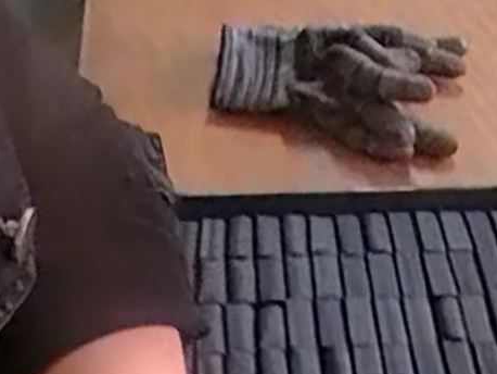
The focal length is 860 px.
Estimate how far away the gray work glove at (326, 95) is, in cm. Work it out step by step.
Edges: (210, 98), (458, 141)
Physical span ≈ 16.7 cm
Span in pixels = sqrt((458 - 210)^2 + (141 - 98)^2) = 252 px
Depth = focal length * physical span / span in pixels = 860 * 16.7 / 252 = 57.0 cm
